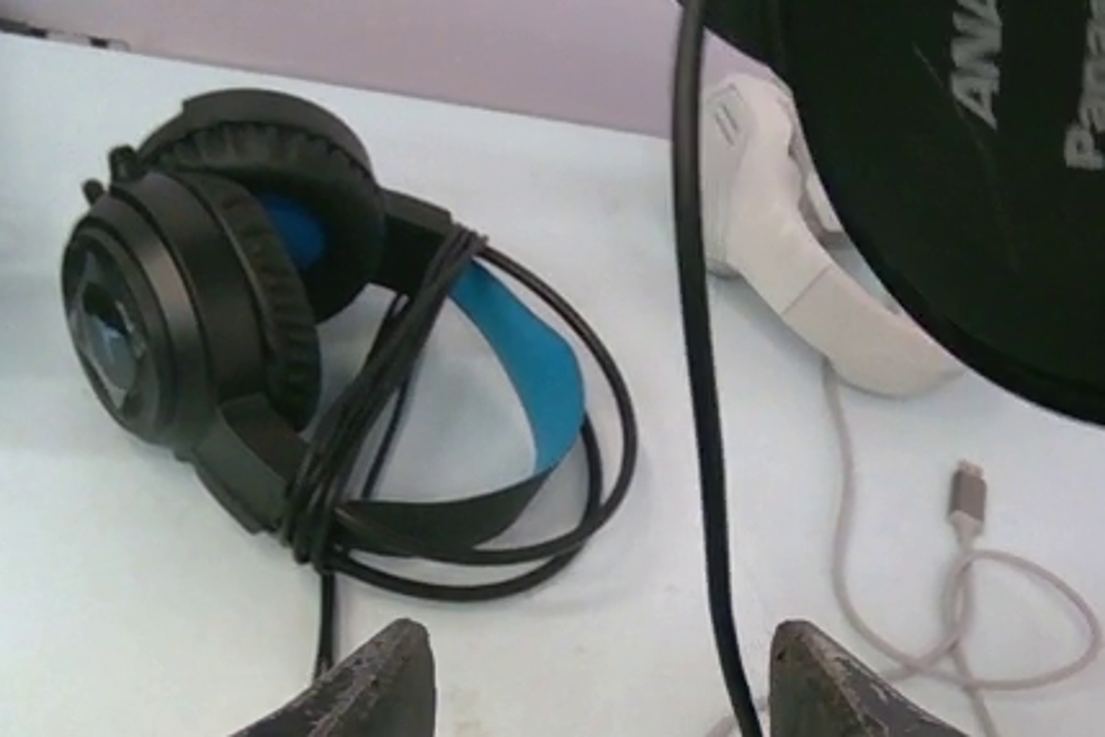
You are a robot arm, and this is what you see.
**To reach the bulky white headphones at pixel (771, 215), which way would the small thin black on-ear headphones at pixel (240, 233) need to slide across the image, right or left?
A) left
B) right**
B)

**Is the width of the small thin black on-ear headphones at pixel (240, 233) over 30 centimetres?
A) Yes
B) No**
B)

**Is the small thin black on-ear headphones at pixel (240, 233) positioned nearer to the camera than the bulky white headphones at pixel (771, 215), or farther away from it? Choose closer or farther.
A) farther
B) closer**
B)

